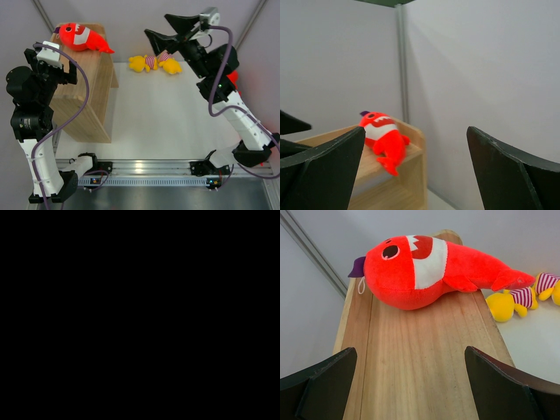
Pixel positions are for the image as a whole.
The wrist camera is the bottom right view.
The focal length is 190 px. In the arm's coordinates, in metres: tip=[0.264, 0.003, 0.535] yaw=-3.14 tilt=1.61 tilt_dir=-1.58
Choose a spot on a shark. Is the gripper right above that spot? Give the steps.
Shark: pixel (421, 264)
Where the gripper would land: (437, 396)
Gap right in the picture: about 0.013 m (measured in the arm's xy plane; from this camera angle, the point appears left of the landing spot)
Gap up in the picture: about 0.127 m
Picture right, in the arm's axes = (cos(yaw), sin(yaw)) = (cos(-3.14), sin(-3.14)) = (-1.000, -0.002)
Picture up, in the arm's axes = (-sin(yaw), cos(yaw)) = (0.002, -1.000)
Move = gap right * picture right + gap up * picture up = 0.013 * (-1.000, -0.002) + 0.127 * (0.002, -1.000) = (-0.013, -0.127) m
Target = tip + move = (0.264, 0.003) + (-0.013, -0.127) = (0.251, -0.124) m
Length of the move = sqrt((-0.013)^2 + (-0.127)^2) = 0.128 m
Lined up (within 0.02 m)? 0.128 >= 0.02, so no
